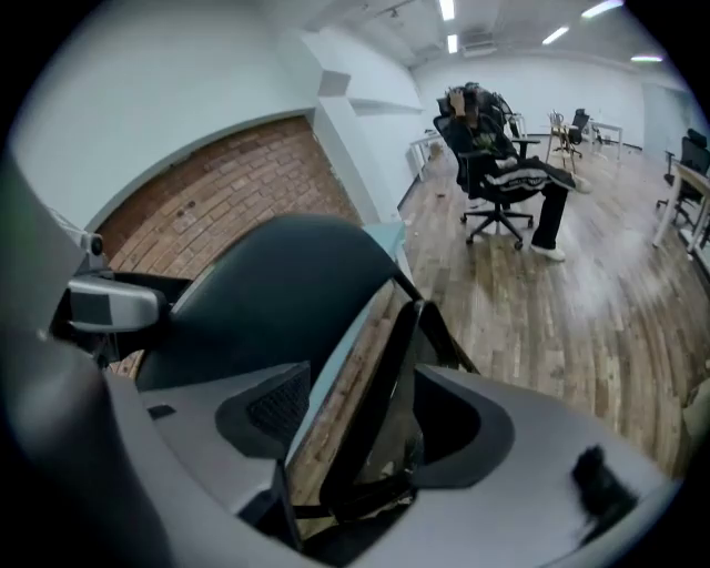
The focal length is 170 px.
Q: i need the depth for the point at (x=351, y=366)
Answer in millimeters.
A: 1004 millimeters.
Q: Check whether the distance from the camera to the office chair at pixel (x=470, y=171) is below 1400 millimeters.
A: Yes.
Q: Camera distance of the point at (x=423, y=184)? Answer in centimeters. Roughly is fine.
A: 272 centimeters.
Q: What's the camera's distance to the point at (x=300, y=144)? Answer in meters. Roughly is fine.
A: 1.00 meters.
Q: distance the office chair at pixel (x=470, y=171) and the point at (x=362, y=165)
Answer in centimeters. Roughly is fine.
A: 87 centimeters.
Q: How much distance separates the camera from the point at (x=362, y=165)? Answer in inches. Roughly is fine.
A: 50 inches.
